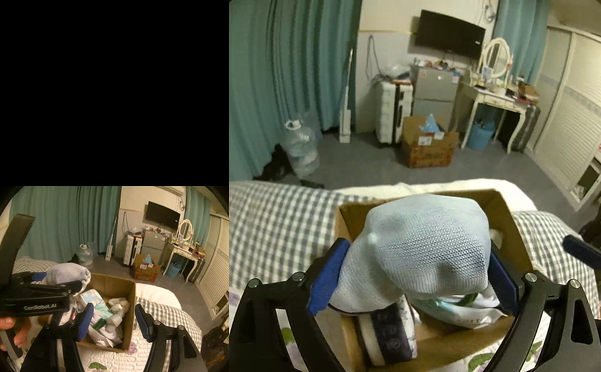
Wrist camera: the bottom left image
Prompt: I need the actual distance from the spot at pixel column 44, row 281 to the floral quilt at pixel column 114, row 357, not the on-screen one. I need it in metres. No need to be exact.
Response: 0.27

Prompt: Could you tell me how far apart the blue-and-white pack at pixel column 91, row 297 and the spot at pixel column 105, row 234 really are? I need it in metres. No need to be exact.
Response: 1.98

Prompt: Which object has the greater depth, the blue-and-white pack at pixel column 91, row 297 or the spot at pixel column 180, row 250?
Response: spot at pixel column 180, row 250

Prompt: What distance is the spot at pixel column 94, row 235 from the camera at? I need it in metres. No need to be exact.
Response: 1.85

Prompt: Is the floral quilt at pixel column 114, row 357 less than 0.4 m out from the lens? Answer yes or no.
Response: yes

